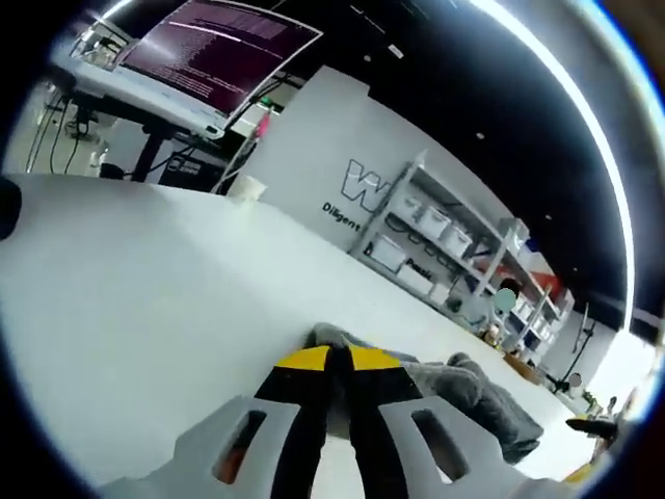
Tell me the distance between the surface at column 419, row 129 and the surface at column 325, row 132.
1.30 m.

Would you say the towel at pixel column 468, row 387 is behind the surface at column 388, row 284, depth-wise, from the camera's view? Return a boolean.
False

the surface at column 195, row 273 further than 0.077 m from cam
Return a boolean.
True

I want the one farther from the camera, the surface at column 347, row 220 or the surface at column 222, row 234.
The surface at column 347, row 220.

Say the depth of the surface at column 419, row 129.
2.57 m.

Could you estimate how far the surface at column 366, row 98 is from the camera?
2.43 m.

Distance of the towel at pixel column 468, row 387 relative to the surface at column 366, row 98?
3.14 m.

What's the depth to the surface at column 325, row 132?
2.47 m.

